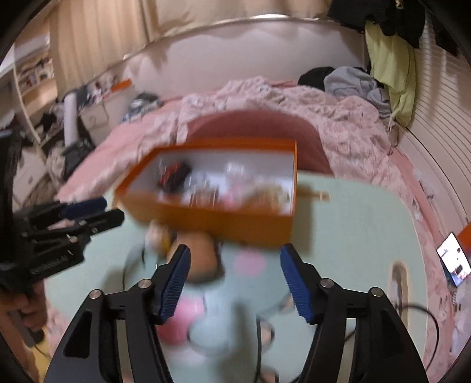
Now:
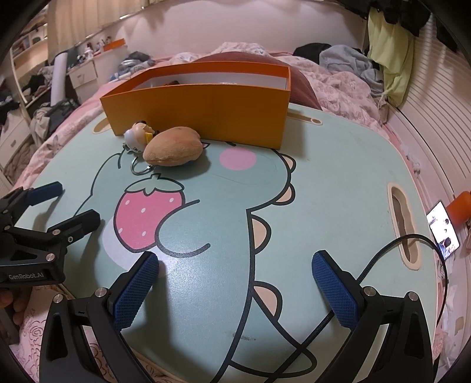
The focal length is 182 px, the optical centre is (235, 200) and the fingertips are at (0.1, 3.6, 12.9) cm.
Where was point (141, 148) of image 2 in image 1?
[162, 253]
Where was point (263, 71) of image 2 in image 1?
[270, 149]
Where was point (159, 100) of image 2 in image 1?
[175, 210]
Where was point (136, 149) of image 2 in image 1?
[158, 253]
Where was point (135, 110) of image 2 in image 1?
[153, 212]
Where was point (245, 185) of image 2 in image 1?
[255, 293]
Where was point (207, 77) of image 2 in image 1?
[215, 158]
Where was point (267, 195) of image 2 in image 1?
[274, 301]
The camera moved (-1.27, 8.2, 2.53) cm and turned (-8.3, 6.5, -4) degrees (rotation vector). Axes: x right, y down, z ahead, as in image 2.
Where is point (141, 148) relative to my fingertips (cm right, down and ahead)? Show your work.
In image 1: (162, 253)
Lens distortion: too large to triangulate
Depth ≈ 16.7 cm
Right of the camera ≈ -9.8 cm
Down from the camera ≈ -5.4 cm
Offset = (right, down, depth) - fingertips = (-9.8, -5.4, 16.7) - (0.1, 3.6, 12.9) = (-9.9, -9.0, 3.8) cm
Between the fingers? no
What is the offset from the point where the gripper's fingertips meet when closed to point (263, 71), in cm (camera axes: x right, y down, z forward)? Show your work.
In image 1: (270, 149)
Lens distortion: too large to triangulate
Depth ≈ 21.1 cm
Right of the camera ≈ 4.1 cm
Down from the camera ≈ -18.6 cm
Offset = (right, down, depth) - fingertips = (4.1, -18.6, 21.1) - (0.1, 3.6, 12.9) = (4.0, -22.2, 8.2) cm
Between the fingers? no
